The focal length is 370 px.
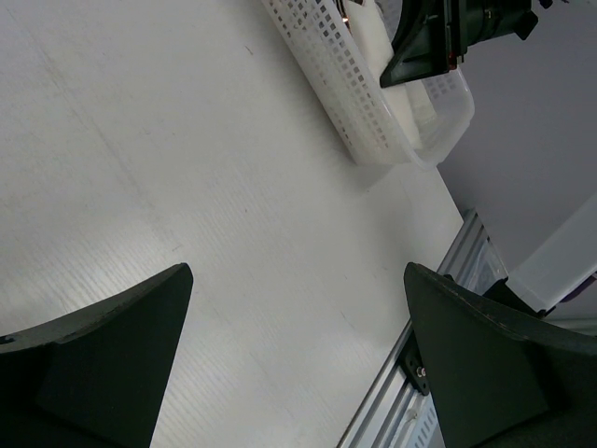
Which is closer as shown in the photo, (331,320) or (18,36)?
(18,36)

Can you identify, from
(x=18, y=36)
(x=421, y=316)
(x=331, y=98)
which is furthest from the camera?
(x=331, y=98)

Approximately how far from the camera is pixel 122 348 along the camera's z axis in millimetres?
95

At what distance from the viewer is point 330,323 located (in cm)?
41.3

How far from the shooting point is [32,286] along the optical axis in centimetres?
24.7

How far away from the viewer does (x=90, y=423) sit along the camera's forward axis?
0.267 feet

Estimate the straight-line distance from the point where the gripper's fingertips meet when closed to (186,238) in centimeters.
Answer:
19.2

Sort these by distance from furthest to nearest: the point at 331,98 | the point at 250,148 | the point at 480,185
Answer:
1. the point at 480,185
2. the point at 331,98
3. the point at 250,148

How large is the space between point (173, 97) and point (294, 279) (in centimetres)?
21.6

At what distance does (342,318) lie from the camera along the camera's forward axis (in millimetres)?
428

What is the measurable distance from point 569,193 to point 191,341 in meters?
0.673

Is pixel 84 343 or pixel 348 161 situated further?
pixel 348 161

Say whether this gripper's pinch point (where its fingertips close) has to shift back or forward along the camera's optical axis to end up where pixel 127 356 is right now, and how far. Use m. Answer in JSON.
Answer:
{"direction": "back", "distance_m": 0.052}

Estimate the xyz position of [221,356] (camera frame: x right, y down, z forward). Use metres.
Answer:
(-0.060, 0.114, 0.320)

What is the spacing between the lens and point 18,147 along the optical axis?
0.260 meters

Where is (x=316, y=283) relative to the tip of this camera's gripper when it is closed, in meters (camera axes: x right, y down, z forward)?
(0.031, 0.049, 0.266)

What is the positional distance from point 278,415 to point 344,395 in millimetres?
91

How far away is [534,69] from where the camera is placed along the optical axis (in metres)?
0.570

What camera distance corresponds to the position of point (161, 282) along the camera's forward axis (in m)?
0.122

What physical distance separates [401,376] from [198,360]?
11.12 inches

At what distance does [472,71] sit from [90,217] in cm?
62.8

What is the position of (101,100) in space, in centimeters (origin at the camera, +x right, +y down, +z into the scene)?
(-15.5, -10.2, 30.4)

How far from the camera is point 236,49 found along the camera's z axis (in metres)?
0.415

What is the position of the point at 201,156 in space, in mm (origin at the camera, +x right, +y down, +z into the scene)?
(-85, -65, 350)

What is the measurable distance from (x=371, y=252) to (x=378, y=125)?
0.166 metres

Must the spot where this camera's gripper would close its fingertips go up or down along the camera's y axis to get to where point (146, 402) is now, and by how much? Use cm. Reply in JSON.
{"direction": "down", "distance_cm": 3.6}
